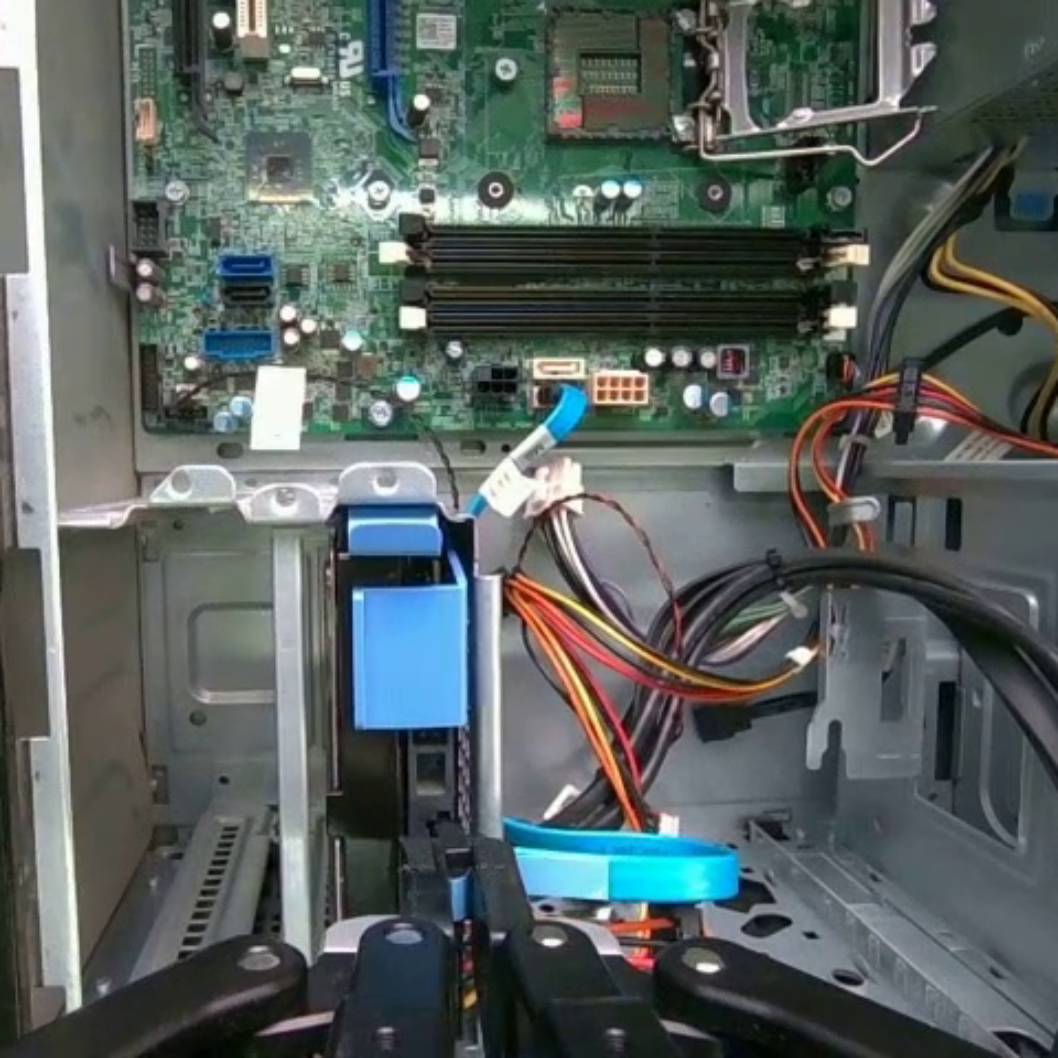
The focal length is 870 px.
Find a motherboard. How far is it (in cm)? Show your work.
Pixel: (450, 208)
Endpoints: (131, 217), (851, 217)
Apparent size = 851 - 131 = 720 px
Actual size ≈ 24.3 cm
Distance from the camera = focal length * actual size / apparent size = 870 * 24.3 / 720 = 29.4 cm
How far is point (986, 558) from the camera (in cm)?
24.1
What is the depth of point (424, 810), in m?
0.166
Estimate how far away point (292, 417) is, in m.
0.233
